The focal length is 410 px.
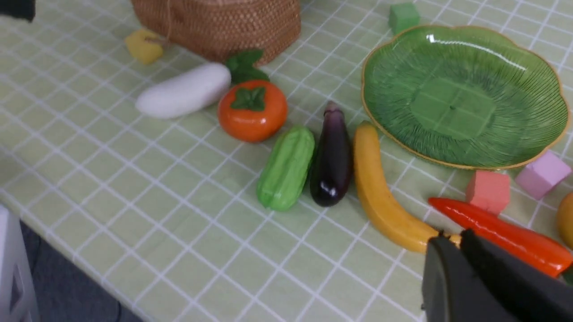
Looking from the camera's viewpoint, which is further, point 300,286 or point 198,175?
point 198,175

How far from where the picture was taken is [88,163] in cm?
51.7

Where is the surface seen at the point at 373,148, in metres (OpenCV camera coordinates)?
(0.091, -0.023, 0.473)

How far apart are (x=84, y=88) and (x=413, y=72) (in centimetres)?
47.5

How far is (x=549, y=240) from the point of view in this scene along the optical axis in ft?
1.317

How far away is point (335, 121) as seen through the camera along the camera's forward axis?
49.7 centimetres

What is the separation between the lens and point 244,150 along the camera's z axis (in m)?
0.518

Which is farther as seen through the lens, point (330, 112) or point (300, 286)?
point (330, 112)

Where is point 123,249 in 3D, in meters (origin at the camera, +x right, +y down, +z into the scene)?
(-0.189, 0.089, 0.449)

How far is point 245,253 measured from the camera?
0.441m

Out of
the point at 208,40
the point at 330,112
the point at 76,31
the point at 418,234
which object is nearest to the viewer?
the point at 418,234

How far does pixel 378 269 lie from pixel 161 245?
9.31 inches

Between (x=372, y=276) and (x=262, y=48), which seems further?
(x=262, y=48)

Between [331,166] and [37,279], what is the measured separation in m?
1.162

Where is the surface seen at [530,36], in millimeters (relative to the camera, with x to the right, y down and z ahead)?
(354, -199, 615)

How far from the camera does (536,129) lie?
0.505 m

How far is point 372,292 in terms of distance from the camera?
41.3 centimetres

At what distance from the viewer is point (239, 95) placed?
492 millimetres

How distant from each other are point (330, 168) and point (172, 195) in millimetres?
191

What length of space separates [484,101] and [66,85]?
595mm

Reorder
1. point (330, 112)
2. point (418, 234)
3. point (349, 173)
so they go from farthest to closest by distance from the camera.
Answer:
1. point (330, 112)
2. point (349, 173)
3. point (418, 234)

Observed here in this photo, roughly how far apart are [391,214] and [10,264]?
1.468ft

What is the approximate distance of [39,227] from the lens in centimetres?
46.9
